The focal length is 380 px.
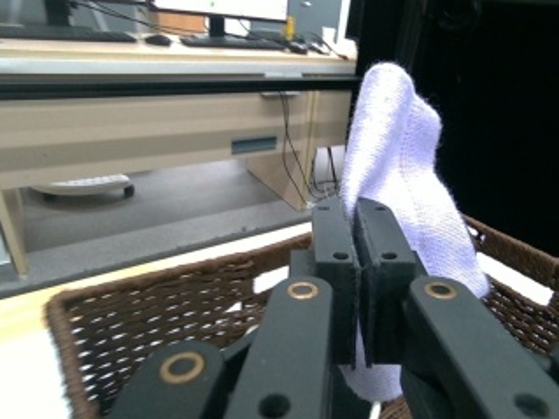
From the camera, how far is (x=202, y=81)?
44.93 inches

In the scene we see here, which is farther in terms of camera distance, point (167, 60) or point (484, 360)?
point (167, 60)

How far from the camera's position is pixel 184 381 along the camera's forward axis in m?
0.054

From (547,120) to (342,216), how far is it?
1360 mm

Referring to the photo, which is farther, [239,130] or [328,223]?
[239,130]

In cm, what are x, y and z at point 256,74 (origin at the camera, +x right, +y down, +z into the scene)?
(-8.2, -50.4, 142.8)

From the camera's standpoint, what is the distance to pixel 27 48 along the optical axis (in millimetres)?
1127

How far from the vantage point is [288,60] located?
4.849ft

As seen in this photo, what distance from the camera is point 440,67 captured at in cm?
141.9

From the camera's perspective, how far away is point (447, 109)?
4.798ft

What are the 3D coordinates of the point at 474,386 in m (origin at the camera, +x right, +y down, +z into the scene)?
(0.026, 0.023, 0.048)

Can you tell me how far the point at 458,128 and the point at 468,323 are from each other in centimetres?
155.8

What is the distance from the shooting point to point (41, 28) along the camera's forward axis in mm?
1421

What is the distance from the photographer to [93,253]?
1.488 m

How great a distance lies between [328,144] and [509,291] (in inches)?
58.31

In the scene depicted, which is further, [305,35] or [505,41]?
[305,35]

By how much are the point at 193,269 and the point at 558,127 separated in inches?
50.19
